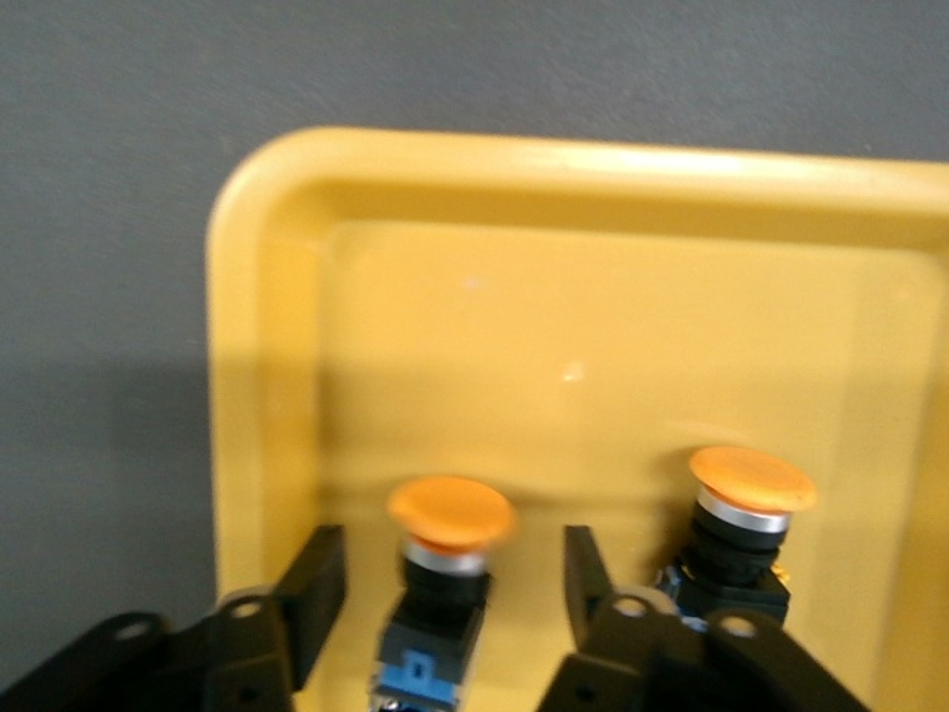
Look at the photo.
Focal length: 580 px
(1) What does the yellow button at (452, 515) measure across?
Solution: 4.1 cm
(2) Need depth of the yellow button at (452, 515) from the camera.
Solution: 18.4 cm
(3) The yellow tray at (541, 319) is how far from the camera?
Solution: 19.8 cm
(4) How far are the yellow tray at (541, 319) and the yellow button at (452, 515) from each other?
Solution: 7.2 cm
